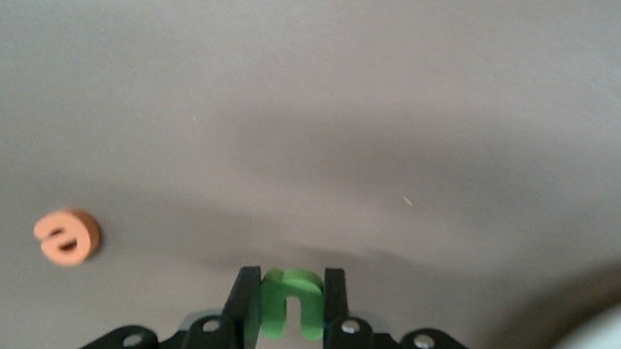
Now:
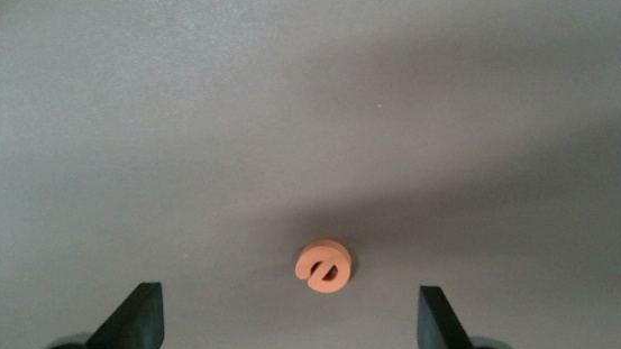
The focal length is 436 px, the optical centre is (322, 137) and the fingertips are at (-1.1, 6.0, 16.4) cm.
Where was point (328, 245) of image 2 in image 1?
[80, 218]
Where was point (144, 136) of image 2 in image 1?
out of view
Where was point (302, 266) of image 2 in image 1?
[44, 225]
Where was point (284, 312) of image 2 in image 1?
[5, 261]
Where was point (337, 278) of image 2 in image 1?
[73, 254]
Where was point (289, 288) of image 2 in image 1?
[21, 241]
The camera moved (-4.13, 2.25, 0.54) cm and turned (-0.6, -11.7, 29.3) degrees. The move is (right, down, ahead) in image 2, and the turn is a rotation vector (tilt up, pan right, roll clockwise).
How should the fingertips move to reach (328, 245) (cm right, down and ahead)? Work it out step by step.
In image 1: (80, 218)
Lens distortion: small
Corrected for the turn = (80, 218) rotated by (0.6, 11.7, -29.3) degrees = (245, 286)
Parallax in x = 245 - 328 = -83 px
Pixels from centre = 245 - 322 = -77 px
Depth = (focal length * move right - pixels from centre * move ahead) / parallax = (436 * (-4.13) - (-77) * 0.54) / (-83) = (-1800.68 - (-41.58)) / (-83) = -1759.1 / (-83) = 21.2 cm
Right of the camera = (x - centre x) * depth / focal length = (328 - 322) * 21.2 / 436 = 0.3 cm
Down from the camera = (y - centre y) * depth / focal length = (245 - 137) * 21.2 / 436 = 5.3 cm
From the fingertips = (right, down, depth) - fingertips = (0.3, 5.3, 21.2) - (-1.1, 6.0, 16.4) = (1.4, -0.7, 4.8) cm
Is that point where the fingertips would close? no
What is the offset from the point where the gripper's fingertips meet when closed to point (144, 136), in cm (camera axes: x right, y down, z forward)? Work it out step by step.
In image 1: out of view, so can't triangulate
Depth: about 21.2 cm
Right of the camera = (x - centre x) * depth / focal length = (144 - 322) * 21.2 / 436 = -8.7 cm
Down from the camera = (y - centre y) * depth / focal length = (136 - 137) * 21.2 / 436 = 0.0 cm
From the fingertips = (right, down, depth) - fingertips = (-8.7, 0.0, 21.2) - (-1.1, 6.0, 16.4) = (-7.6, -6.0, 4.8) cm
Is that point where the fingertips would close? no
